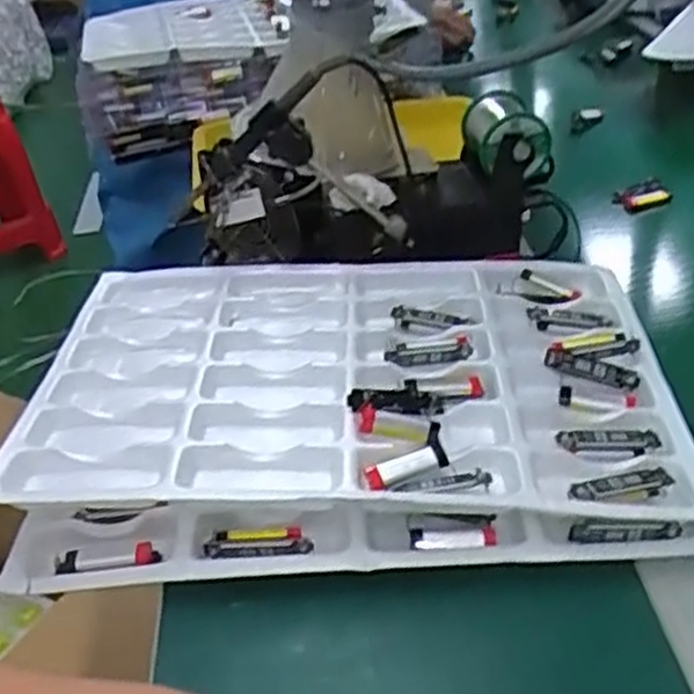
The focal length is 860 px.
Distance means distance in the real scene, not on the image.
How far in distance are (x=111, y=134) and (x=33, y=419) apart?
731mm

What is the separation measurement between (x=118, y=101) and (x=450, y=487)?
0.980 m

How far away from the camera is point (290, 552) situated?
1.784 ft

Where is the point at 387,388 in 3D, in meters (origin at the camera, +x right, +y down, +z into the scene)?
(0.029, 0.030, 0.608)

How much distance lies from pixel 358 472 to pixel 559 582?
0.142 metres

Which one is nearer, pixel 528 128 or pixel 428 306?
pixel 428 306

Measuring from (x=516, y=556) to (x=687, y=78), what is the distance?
3.739 feet

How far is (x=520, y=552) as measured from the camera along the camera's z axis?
53.2 cm

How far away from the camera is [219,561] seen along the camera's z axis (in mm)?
539

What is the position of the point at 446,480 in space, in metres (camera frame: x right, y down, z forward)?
(0.064, 0.085, 0.548)

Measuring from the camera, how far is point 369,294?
0.761 metres

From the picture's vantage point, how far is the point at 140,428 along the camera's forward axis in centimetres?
59.7

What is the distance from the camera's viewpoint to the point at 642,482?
549 mm

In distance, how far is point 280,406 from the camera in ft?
2.040

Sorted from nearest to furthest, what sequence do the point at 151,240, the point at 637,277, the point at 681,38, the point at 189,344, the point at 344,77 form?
the point at 189,344, the point at 344,77, the point at 681,38, the point at 637,277, the point at 151,240

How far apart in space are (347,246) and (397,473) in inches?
12.18

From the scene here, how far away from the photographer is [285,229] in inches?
32.53

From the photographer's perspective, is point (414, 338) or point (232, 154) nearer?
point (414, 338)

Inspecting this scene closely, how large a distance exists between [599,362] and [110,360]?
385 millimetres

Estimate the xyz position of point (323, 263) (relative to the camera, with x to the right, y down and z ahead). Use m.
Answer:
(-0.022, -0.078, 0.801)

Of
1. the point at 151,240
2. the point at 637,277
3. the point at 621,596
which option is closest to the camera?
the point at 621,596

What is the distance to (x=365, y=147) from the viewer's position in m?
0.949
